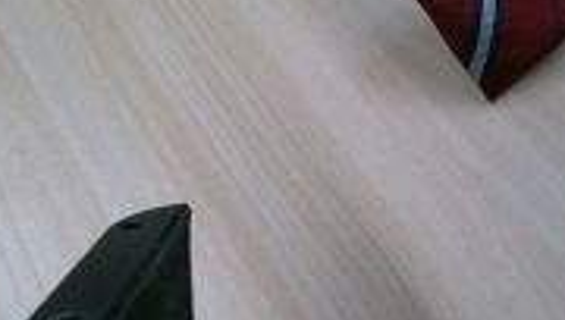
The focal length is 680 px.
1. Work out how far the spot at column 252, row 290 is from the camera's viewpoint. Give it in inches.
Somewhere near 6.4in.
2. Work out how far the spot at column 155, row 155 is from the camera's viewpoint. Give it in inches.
Somewhere near 7.1in.
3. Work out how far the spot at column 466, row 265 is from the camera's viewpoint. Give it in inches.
Somewhere near 6.1in.
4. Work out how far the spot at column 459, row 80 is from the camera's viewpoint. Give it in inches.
Somewhere near 6.8in.
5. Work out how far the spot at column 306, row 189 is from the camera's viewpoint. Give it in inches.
Somewhere near 6.7in.
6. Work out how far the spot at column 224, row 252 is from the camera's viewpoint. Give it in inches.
Somewhere near 6.6in.
